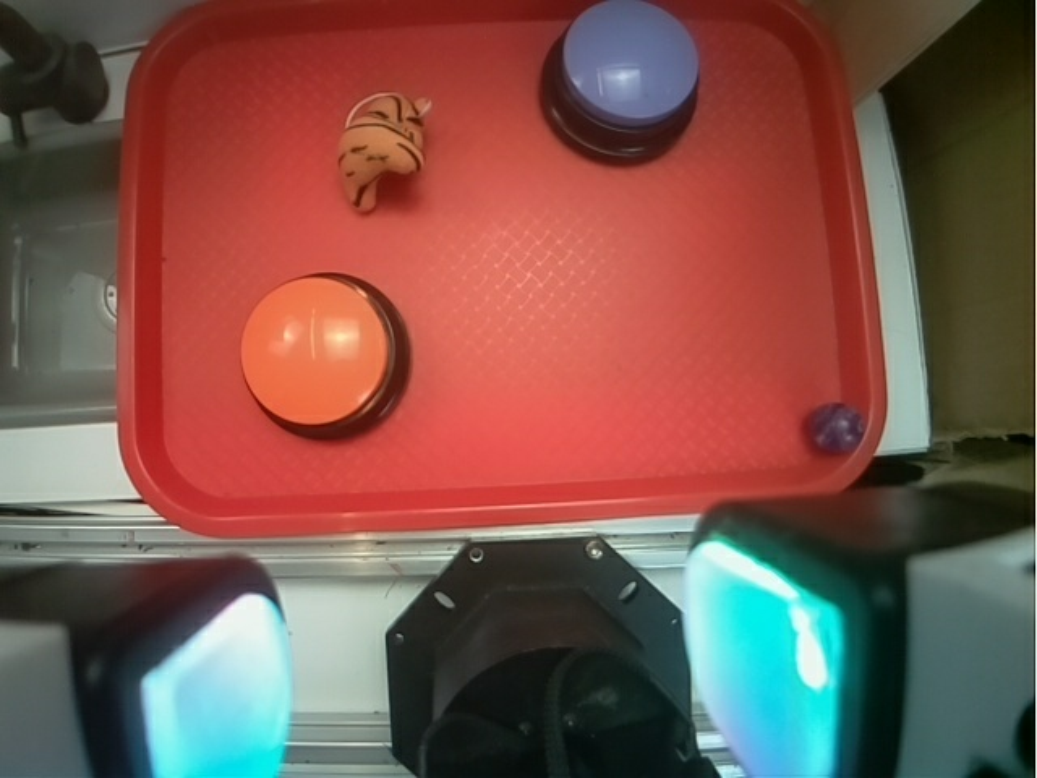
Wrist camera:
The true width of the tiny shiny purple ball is 3.0 cm.
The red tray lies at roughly 30.0 cm from the camera.
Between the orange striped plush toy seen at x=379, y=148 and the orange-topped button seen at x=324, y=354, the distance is 11.0 cm.
